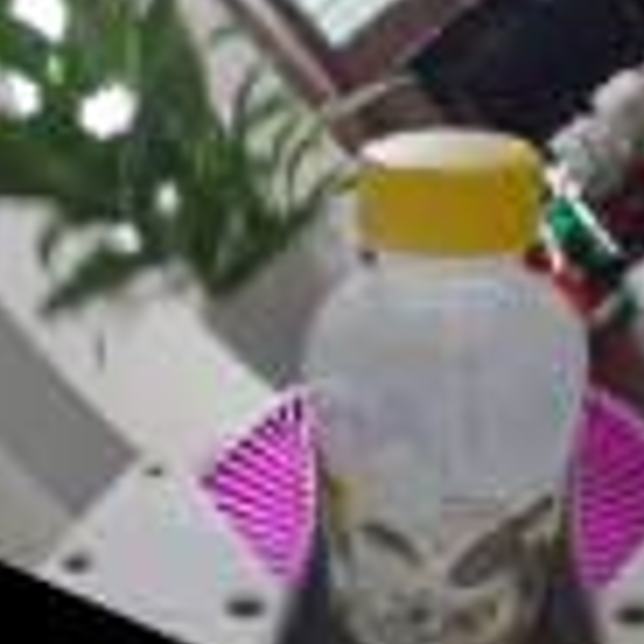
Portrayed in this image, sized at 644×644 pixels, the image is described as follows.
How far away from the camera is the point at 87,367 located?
1218 millimetres

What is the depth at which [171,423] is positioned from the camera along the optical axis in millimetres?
1324

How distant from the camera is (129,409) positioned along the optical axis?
1.250 metres

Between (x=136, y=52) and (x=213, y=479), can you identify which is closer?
(x=213, y=479)

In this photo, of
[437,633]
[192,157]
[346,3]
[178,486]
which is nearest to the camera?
[178,486]

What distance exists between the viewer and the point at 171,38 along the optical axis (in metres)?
0.397

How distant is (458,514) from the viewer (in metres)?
0.108

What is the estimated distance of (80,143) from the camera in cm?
50.4

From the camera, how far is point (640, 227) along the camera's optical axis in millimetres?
390

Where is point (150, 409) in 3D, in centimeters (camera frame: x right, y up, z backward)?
(-37.5, -20.7, -129.7)

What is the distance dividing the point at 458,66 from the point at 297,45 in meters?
2.670

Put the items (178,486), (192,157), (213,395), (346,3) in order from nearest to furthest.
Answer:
(178,486), (192,157), (213,395), (346,3)

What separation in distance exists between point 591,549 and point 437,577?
0.130ft

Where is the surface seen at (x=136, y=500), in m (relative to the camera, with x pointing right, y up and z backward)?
(-0.033, -0.033, -0.102)

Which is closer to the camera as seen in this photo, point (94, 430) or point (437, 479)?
point (437, 479)

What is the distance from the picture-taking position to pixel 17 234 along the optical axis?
3.997 ft

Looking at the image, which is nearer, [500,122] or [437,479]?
[437,479]

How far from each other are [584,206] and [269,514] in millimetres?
415

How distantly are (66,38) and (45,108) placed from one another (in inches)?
2.60

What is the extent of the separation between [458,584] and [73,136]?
1.663 ft

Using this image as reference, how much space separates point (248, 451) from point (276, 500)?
17 mm

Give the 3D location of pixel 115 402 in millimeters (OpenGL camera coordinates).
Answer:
(-432, -190, -1230)

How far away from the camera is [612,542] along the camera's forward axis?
0.086 meters
